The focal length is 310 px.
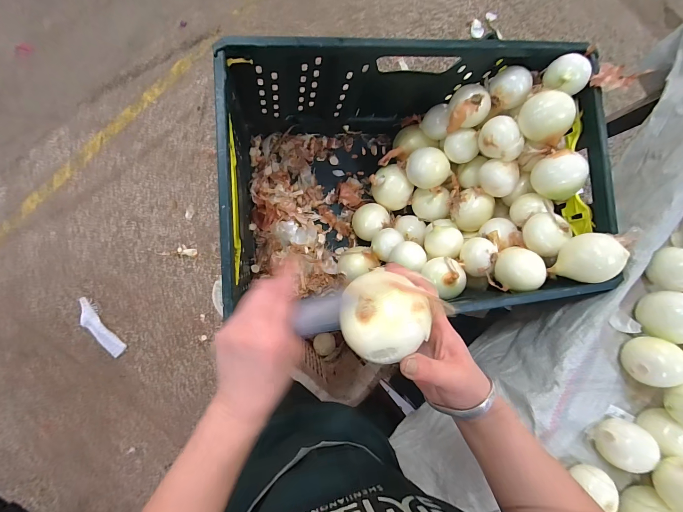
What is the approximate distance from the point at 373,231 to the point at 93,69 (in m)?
1.35

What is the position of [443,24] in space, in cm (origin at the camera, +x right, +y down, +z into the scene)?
(46.4, -104.9, 139.4)

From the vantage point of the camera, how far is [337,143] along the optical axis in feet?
2.32

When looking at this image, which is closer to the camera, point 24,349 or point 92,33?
point 24,349

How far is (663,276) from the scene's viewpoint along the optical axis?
0.50m

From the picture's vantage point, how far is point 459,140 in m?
0.58

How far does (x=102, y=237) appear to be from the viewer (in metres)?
1.16

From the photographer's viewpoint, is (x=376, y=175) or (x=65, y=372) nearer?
(x=376, y=175)

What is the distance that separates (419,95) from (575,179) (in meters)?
0.31

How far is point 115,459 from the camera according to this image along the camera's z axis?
109.1cm

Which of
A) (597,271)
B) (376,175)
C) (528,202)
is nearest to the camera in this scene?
(597,271)

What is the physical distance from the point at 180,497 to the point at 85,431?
3.998 ft

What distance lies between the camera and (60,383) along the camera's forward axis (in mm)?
1100

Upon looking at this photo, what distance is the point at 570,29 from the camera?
1.45m

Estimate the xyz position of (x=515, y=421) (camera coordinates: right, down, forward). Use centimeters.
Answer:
(16.4, 15.7, 29.1)

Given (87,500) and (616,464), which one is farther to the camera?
(87,500)

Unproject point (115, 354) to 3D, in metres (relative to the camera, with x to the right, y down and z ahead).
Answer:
(-0.824, 0.357, 1.119)

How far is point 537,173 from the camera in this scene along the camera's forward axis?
527mm

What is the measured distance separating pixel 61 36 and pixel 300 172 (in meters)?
1.29

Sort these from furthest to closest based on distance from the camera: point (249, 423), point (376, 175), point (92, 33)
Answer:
point (92, 33), point (376, 175), point (249, 423)

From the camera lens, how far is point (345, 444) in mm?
428

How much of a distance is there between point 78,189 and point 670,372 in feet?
5.56

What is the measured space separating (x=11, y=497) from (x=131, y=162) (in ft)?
4.05
